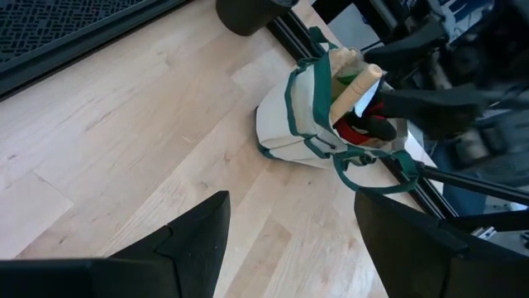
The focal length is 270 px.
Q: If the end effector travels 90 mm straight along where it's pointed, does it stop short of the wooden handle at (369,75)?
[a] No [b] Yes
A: [b]
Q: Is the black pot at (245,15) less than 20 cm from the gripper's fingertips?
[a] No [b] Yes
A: [a]
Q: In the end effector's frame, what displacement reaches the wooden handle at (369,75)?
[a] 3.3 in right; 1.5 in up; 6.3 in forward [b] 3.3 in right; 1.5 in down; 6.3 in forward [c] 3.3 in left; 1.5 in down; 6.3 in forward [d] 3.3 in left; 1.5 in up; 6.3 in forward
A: [a]
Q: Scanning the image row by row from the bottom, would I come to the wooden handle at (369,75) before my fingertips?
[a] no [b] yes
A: [a]
